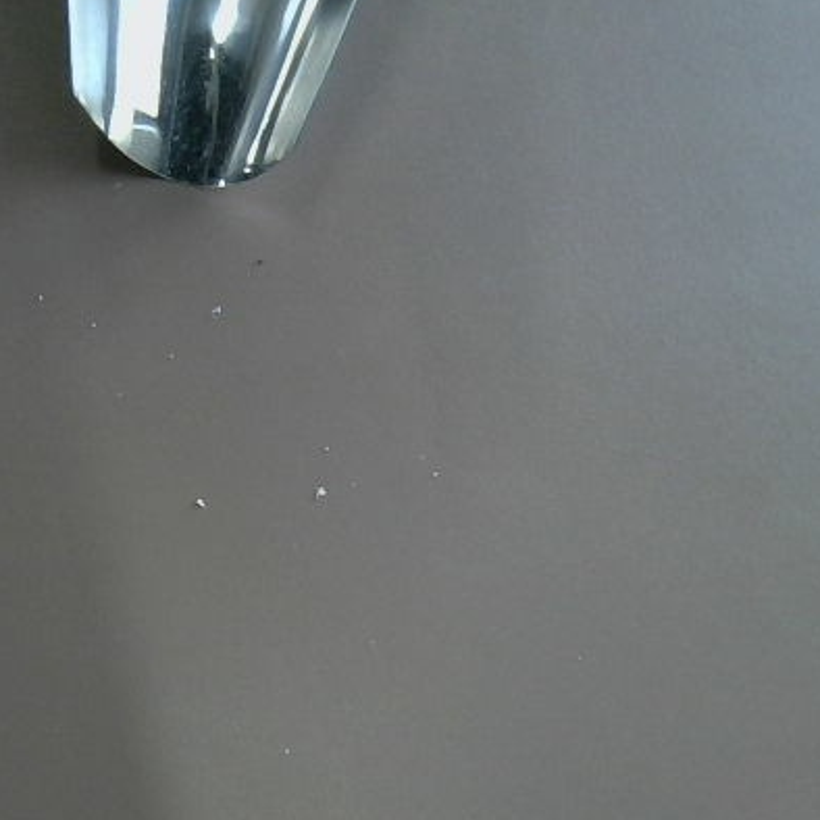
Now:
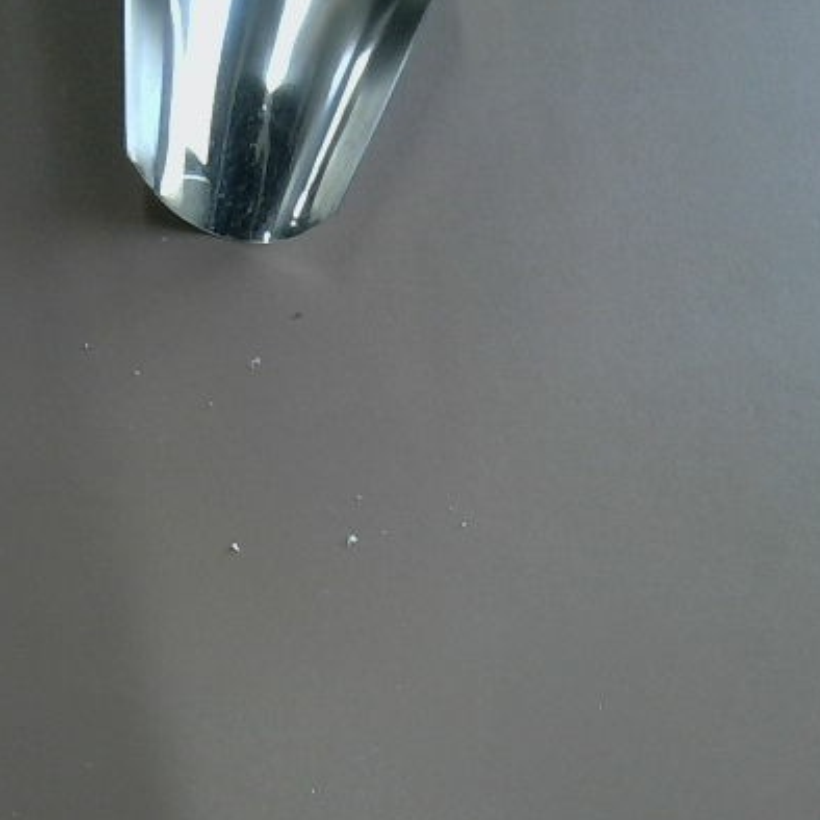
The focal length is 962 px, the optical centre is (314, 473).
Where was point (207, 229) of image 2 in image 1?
[161, 174]
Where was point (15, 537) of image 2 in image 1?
out of view
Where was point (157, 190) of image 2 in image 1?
[107, 133]
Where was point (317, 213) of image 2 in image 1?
[273, 154]
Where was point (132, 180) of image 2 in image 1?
[82, 123]
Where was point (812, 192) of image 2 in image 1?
[788, 122]
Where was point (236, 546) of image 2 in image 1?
[201, 501]
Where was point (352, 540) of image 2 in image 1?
[321, 493]
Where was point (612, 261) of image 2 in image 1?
[583, 198]
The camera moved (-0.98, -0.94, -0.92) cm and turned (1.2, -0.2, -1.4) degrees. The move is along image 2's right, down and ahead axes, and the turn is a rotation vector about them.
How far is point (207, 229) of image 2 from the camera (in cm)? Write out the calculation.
Match in image 1: (161, 174)
Lens distortion: small
Without the rotation = (161, 174) rotated by (-1.2, 0.2, 1.4) degrees = (172, 193)
Shift in y = 193 - 229 = -36 px
Pixels from centre = 193 - 473 = -280 px
Depth = (focal length * move down - pixels from centre * move ahead) / shift = (962 * (-0.94) - (-280) * (-0.92)) / (-36) = (-904.28 - 257.6) / (-36) = -1161.88 / (-36) = 32.3 cm
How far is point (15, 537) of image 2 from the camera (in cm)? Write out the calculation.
Match in image 1: out of view, so can't triangulate
Depth ~ 32.2 cm
